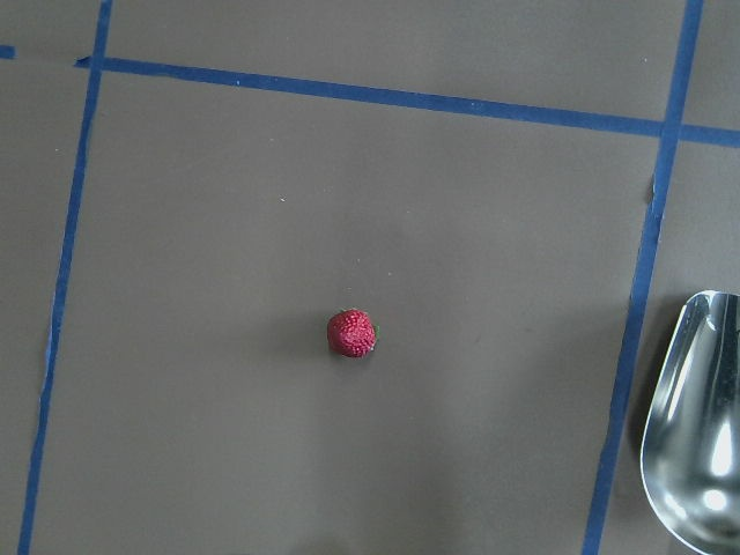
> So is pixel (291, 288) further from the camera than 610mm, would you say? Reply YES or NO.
NO
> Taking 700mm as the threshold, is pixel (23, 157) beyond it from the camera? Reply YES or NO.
NO
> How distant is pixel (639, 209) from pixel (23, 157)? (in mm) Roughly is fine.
435mm
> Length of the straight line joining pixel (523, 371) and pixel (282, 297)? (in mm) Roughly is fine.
167mm
